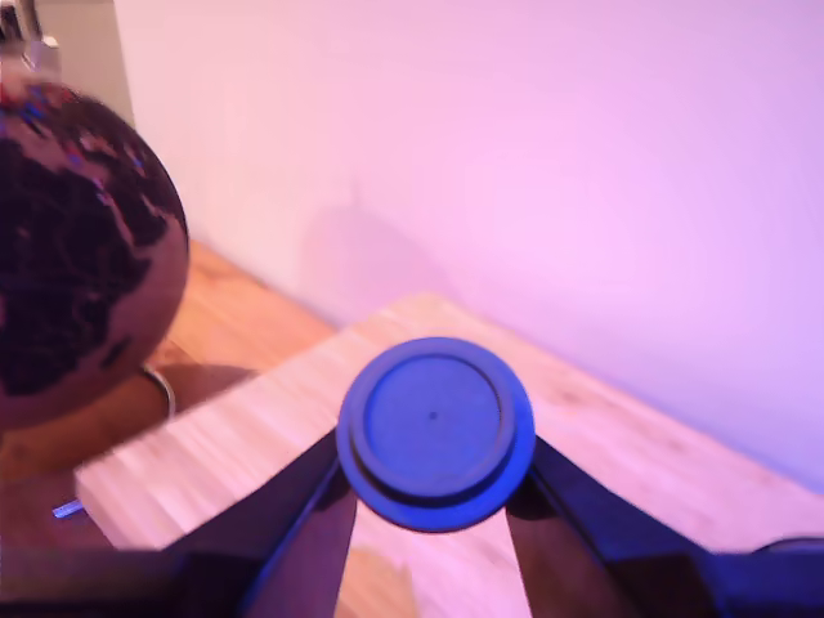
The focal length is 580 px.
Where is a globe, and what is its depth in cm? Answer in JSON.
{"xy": [72, 246], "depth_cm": 34.6}
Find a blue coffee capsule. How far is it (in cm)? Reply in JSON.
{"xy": [435, 433], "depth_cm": 10.2}
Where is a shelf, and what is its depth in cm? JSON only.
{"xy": [618, 452], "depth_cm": 35.3}
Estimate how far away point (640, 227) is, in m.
0.40
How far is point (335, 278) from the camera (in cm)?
64.6
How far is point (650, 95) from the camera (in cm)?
36.3
